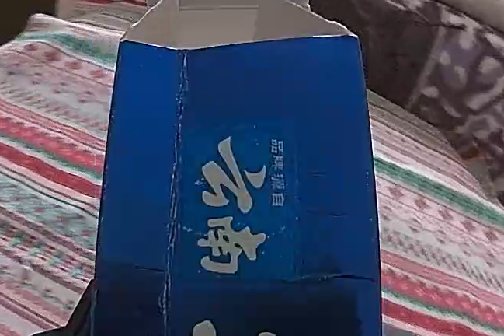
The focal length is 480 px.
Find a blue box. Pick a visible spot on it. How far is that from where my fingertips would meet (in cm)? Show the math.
Where the fingertips would meet: at (222, 297), depth ~ 13.1 cm
Blue box: at (234, 332), depth ~ 8.6 cm
Ahead = object depth - fingertip depth = 8.6 - 13.1 = -4.5 cm
Right of the fingertips ~ 0.2 cm
Down from the fingertips ~ -0.5 cm
Distance = sqrt(ahead**2 + right**2 + down**2) = sqrt((-4.5)**2 + 0.2**2 + (-0.5)**2) = 4.5 cm
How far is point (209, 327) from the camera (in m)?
0.09
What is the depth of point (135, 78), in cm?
10.0
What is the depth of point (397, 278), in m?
0.37
